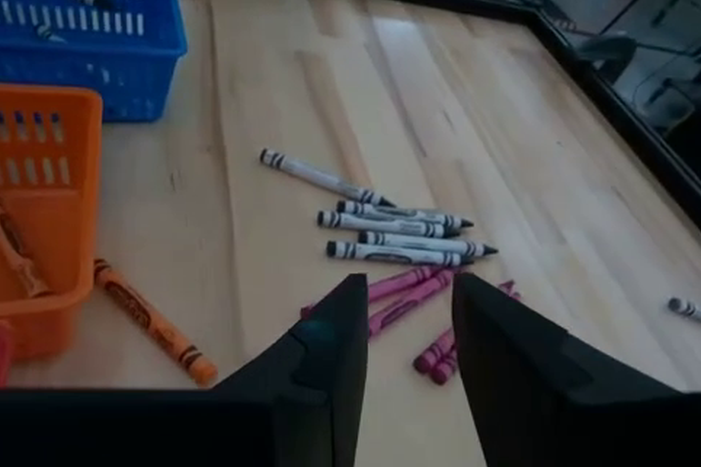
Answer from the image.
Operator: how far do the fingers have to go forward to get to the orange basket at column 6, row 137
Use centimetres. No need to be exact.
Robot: 12
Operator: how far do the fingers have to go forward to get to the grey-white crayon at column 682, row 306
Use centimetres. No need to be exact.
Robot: 18
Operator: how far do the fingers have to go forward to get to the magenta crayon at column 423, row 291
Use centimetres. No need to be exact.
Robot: 13
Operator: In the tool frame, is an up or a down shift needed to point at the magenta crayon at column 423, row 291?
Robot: down
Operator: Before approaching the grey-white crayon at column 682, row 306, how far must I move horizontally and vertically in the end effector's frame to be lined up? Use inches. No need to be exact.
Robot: 8 right and 5 down
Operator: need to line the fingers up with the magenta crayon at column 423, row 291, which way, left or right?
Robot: right
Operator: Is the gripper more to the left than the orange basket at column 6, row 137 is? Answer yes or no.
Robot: no
